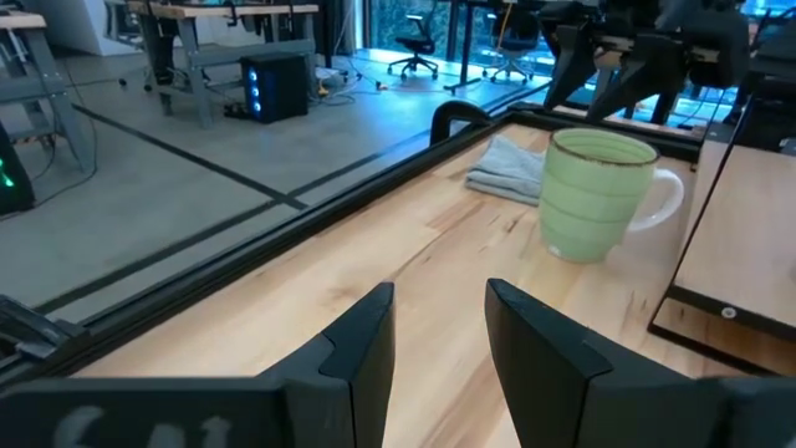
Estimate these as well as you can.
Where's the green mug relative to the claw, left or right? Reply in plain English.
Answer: Right, no doubt.
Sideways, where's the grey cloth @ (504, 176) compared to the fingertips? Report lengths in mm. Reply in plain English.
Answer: Estimate: 113 millimetres to the right.
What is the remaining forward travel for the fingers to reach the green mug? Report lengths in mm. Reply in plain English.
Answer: Approx. 212 millimetres.
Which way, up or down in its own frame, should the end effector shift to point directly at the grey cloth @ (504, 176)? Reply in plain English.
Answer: Shift down.
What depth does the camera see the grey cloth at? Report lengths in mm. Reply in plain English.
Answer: 492 millimetres or so.
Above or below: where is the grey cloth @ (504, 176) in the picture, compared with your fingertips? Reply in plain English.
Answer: The grey cloth @ (504, 176) appears above the fingertips in the picture.
